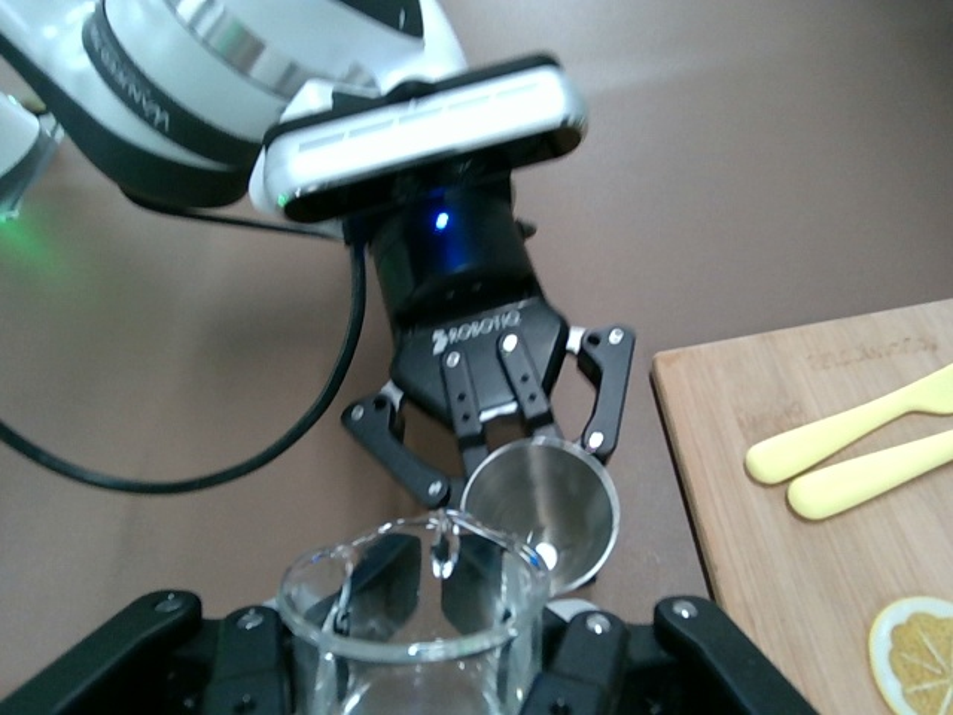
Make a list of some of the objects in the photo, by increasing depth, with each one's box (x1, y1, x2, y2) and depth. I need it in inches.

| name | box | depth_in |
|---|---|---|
| lemon slice | [868, 597, 953, 715] | 9.9 |
| wooden cutting board | [652, 301, 953, 715] | 10.7 |
| yellow knife | [745, 363, 953, 484] | 11.7 |

